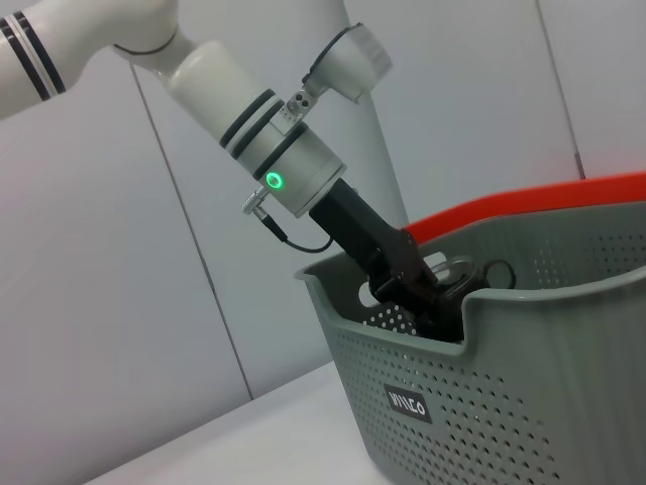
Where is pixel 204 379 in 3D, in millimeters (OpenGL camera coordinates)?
(-177, -192, -870)

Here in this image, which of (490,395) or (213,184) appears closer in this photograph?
(490,395)

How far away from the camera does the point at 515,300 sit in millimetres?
286

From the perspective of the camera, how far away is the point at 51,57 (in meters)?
0.458

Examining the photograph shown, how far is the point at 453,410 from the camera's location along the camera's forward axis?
37.9 centimetres

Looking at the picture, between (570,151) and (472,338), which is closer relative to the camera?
(472,338)

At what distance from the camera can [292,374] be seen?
925 mm

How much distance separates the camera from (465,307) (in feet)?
1.044

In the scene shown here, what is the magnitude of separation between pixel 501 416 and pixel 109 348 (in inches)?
24.21

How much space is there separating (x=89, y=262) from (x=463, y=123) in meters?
0.509

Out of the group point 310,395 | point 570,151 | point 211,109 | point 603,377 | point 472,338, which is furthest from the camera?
point 310,395

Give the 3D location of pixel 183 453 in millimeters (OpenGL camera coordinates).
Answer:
(-178, -255, -751)

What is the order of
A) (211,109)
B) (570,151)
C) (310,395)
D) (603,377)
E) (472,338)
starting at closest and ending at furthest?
1. (603,377)
2. (472,338)
3. (211,109)
4. (570,151)
5. (310,395)

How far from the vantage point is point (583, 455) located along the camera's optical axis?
0.299 metres

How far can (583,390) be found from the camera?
28.7 cm

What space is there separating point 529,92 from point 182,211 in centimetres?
48.4

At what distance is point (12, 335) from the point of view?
0.768 meters

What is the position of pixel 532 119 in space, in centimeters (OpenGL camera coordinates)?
(20.5, 12.6, -62.1)

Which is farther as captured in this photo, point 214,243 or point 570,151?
point 214,243

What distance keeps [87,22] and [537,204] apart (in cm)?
43.7

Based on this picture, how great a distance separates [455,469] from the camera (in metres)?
0.404

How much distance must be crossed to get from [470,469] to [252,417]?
45.1cm

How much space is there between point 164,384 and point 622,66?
0.670 meters
